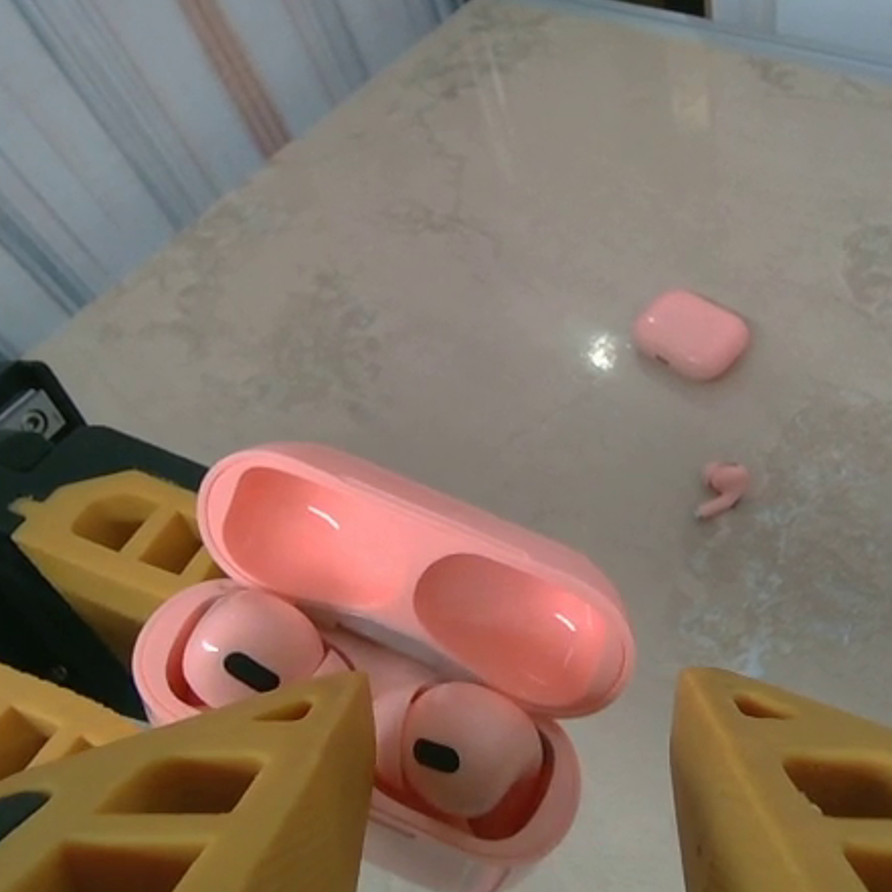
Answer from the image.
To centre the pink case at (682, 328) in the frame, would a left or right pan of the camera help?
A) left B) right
B
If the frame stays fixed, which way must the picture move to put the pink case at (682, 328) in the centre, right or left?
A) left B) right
A
